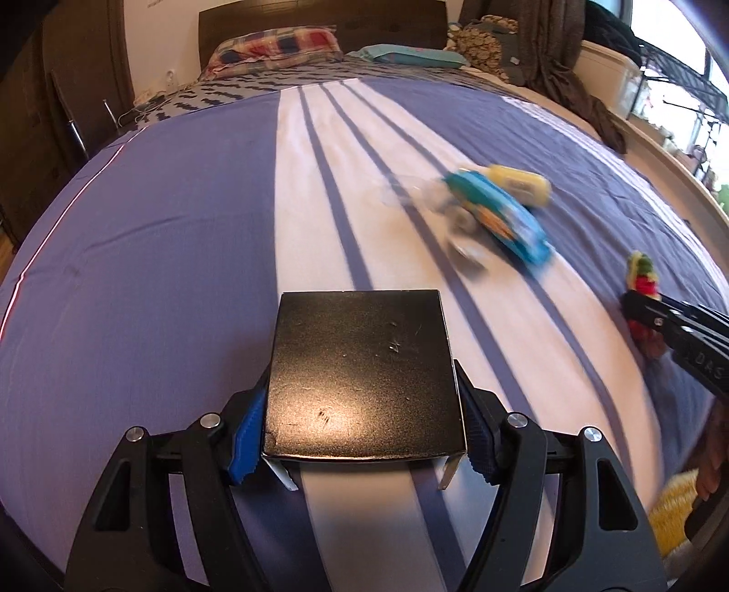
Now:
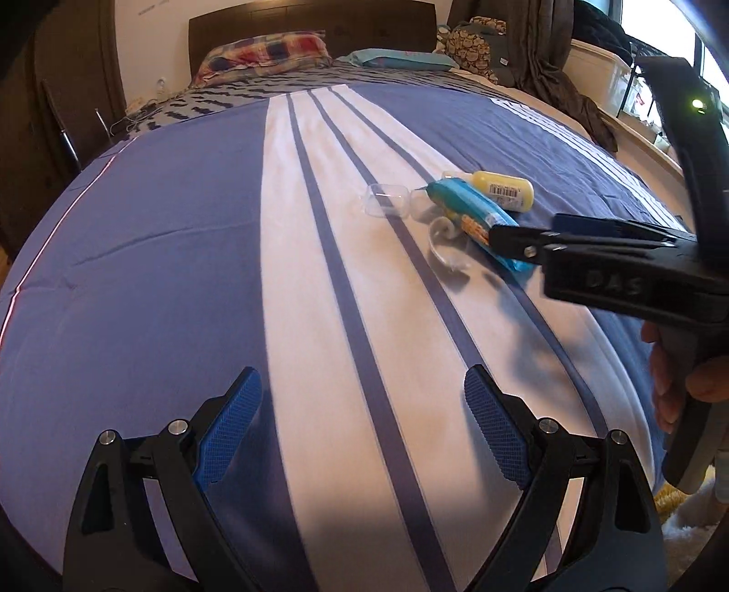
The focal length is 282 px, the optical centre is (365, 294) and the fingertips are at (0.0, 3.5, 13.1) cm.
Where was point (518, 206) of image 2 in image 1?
[534, 202]
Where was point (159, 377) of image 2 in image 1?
[168, 364]
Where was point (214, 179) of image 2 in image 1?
[226, 168]
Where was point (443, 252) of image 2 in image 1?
[461, 243]
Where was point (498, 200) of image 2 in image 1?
[515, 194]
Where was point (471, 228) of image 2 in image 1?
[489, 221]
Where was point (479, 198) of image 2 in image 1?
[497, 192]
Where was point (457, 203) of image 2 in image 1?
[475, 195]
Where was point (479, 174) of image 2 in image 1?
[495, 168]
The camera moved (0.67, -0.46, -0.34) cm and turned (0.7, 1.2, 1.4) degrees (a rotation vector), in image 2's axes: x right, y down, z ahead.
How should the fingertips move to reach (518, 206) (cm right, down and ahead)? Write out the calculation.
Match in image 1: (534, 202)
Lens distortion: too large to triangulate
Depth ~ 20.8 cm
Right of the camera ~ 13.1 cm
Down from the camera ~ -7.5 cm
Offset = (right, down, depth) - fingertips = (13.1, -7.5, 20.8) - (0.0, 3.5, 13.1) = (13.1, -11.0, 7.7) cm
Between the fingers? no
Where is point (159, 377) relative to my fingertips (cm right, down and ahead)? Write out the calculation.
Match in image 1: (168, 364)
Lens distortion: too large to triangulate
Depth ~ 12.1 cm
Right of the camera ~ -11.5 cm
Down from the camera ~ 4.6 cm
Offset = (right, down, depth) - fingertips = (-11.5, 4.6, 12.1) - (0.0, 3.5, 13.1) = (-11.5, 1.1, -1.0) cm
Between the fingers? no
